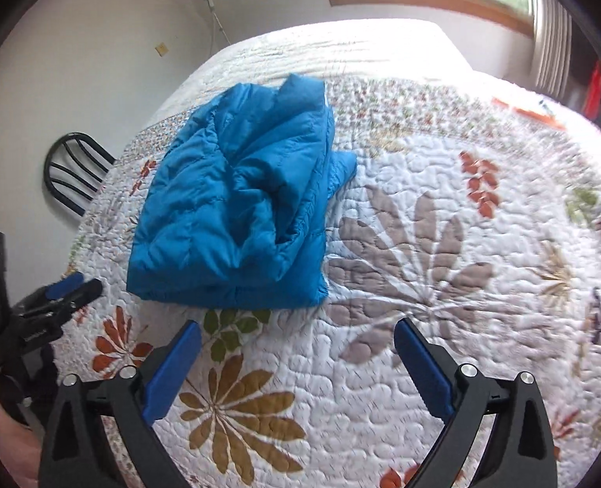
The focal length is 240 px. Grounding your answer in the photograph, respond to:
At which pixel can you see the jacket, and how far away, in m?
(239, 213), 0.210 m

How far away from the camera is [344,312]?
241mm

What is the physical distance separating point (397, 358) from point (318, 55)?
83.6 cm

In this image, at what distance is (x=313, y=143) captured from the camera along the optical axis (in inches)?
8.55

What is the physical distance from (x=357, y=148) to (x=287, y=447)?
40.7 centimetres

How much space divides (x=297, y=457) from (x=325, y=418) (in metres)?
0.057

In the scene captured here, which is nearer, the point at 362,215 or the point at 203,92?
the point at 362,215

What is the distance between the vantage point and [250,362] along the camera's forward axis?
0.242 metres

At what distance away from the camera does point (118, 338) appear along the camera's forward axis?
1.022 feet

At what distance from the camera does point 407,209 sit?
277 mm

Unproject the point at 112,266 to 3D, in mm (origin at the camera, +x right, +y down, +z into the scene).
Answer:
(-406, 45, 404)

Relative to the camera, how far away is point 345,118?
0.389 meters

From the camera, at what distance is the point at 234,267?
19.6 centimetres

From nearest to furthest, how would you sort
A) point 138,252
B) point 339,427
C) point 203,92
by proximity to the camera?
1. point 339,427
2. point 138,252
3. point 203,92

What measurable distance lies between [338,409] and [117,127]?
4.727ft

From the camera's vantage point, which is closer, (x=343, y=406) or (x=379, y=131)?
(x=343, y=406)

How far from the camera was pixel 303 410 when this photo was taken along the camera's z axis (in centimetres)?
20.3

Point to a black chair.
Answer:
[73, 170]

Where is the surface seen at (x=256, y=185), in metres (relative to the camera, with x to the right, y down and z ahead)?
(-0.039, -0.052, 0.207)
